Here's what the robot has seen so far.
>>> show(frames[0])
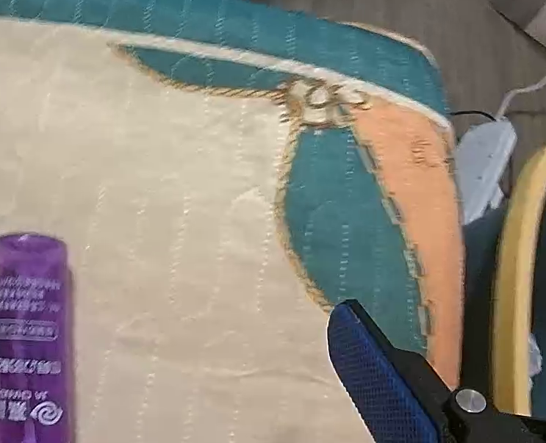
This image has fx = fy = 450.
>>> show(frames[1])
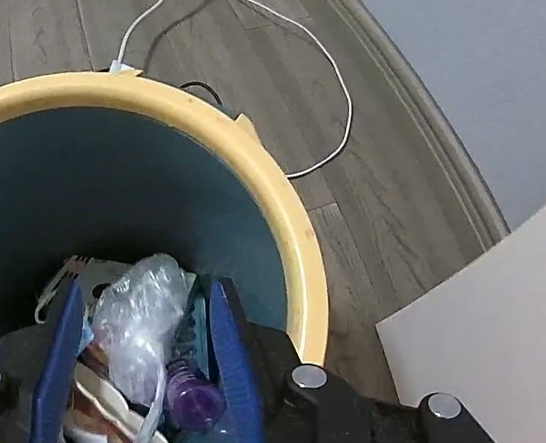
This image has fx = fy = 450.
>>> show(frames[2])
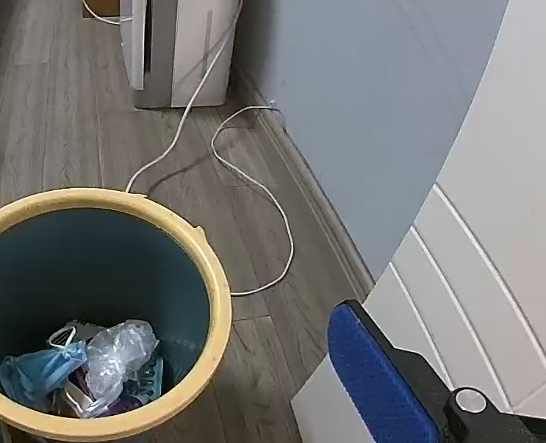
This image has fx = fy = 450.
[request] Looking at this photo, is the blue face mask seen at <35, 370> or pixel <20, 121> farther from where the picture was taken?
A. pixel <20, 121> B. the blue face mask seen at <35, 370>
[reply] A
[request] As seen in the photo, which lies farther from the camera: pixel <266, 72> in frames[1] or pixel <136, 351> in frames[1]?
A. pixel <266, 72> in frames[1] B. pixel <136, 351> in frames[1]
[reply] A
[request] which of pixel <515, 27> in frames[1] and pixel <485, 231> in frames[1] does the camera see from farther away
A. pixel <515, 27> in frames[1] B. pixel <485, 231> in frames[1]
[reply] B
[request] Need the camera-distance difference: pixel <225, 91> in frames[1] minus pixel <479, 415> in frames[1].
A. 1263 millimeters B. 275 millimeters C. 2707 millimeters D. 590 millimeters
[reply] B
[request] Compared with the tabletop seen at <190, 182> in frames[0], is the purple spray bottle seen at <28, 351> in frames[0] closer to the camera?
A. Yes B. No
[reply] A
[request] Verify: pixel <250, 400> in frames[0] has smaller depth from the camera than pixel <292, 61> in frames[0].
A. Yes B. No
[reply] A
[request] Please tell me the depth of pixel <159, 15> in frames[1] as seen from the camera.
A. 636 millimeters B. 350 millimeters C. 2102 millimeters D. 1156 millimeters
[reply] A
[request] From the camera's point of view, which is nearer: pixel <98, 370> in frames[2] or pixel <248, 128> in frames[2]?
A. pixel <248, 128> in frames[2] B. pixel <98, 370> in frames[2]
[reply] B
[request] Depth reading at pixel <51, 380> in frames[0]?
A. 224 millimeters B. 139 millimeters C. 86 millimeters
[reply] B
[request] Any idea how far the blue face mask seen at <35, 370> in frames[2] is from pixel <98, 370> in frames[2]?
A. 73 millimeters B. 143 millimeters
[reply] A
